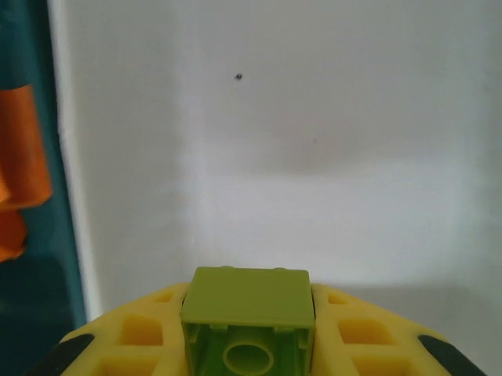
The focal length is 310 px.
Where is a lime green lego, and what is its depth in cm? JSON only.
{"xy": [248, 319], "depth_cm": 6.5}
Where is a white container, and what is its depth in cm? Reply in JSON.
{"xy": [343, 164], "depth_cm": 14.5}
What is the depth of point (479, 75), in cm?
12.4
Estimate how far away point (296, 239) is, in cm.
15.5
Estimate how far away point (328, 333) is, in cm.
6.3
